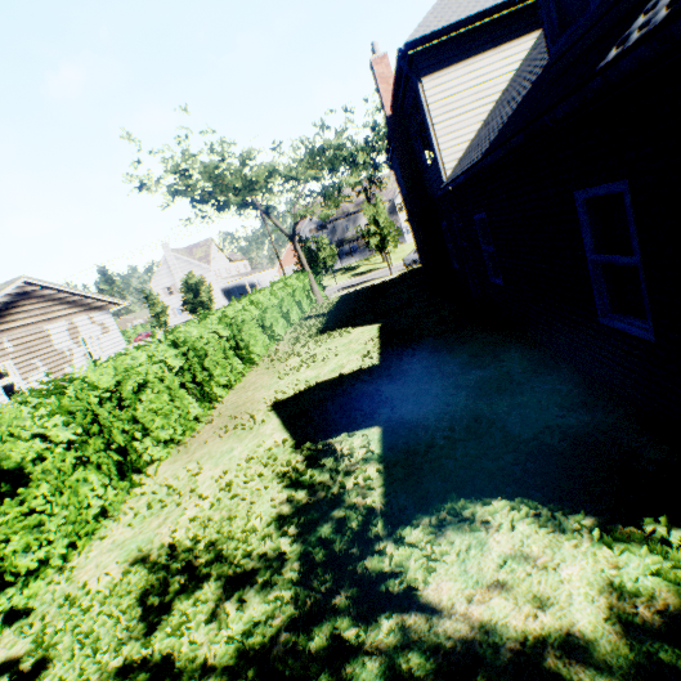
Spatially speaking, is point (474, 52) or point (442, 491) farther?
point (474, 52)

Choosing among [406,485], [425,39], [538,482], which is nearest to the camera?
[538,482]

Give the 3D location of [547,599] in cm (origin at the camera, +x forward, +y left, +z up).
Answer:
(275, -141, -176)

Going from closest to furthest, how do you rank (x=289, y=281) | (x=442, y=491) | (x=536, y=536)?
(x=536, y=536) < (x=442, y=491) < (x=289, y=281)

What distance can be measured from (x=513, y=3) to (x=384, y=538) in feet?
39.1

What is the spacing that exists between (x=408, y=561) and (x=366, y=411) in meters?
3.92

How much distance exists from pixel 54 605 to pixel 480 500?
5414 millimetres

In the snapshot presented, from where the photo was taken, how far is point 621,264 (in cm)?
432

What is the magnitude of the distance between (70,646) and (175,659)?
1653 millimetres

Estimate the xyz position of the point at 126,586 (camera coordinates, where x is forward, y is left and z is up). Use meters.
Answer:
(4.97, 2.61, -3.01)

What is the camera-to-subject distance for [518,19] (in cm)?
1021

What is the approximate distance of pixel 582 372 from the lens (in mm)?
6181

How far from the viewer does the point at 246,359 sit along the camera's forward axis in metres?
15.0

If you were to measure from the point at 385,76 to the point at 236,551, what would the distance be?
15.7 metres

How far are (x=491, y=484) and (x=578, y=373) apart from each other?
2.88 m

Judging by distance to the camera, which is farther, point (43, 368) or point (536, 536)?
point (43, 368)

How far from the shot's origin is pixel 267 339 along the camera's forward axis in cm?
1814

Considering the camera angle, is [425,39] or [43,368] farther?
[43,368]

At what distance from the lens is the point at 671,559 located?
2671 millimetres

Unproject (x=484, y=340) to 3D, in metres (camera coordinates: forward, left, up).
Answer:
(8.89, -3.12, -0.01)

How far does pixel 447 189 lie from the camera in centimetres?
947

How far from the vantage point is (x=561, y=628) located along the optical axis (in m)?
2.50

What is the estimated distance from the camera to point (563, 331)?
250 inches
